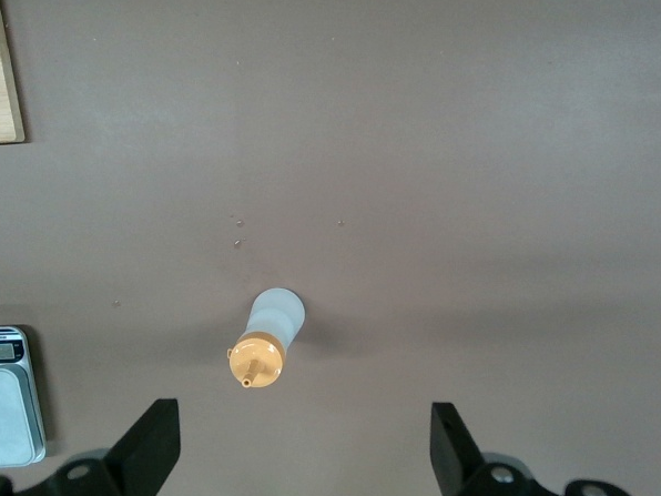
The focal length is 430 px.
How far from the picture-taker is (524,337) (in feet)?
1.898

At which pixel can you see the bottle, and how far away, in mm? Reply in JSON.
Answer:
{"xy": [268, 332], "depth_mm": 430}

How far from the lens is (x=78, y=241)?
0.572 metres

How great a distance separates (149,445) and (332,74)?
1.593ft

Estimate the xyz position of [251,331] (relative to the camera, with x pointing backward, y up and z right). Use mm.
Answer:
(-439, -85, -81)

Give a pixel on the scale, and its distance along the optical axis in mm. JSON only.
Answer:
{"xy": [2, 397], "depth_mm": 575}

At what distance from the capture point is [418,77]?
524 mm

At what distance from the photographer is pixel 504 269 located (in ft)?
1.847

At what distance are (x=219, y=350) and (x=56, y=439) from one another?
0.943ft

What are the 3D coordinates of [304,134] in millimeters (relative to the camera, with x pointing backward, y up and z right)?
(-539, 141, -32)

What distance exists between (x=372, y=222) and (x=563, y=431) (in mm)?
411

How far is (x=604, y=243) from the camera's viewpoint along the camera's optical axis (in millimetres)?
553

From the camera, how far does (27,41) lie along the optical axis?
0.529 meters

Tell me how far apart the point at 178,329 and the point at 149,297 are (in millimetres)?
57

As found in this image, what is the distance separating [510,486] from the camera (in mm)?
98

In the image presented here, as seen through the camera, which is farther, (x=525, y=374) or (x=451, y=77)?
(x=525, y=374)

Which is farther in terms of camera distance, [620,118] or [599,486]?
[620,118]

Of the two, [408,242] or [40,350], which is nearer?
[408,242]

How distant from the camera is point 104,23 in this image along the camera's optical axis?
1.716 ft
